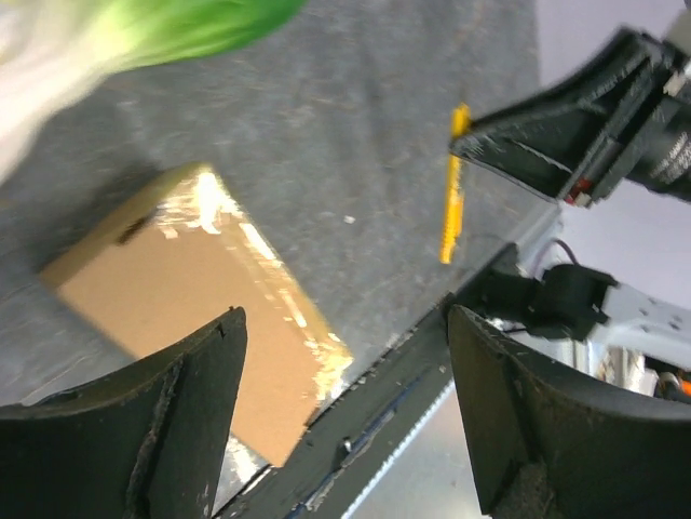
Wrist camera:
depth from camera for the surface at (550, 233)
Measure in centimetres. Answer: Looks like 74.6 centimetres.
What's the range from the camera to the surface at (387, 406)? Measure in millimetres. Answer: Roughly 449 millimetres.
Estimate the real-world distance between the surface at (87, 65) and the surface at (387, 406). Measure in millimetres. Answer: It's about 390 millimetres.
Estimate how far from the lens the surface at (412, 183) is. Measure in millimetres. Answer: Estimated at 440 millimetres.
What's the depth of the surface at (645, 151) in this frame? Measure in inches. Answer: It's about 9.7 inches away.
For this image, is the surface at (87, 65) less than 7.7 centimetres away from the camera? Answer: no
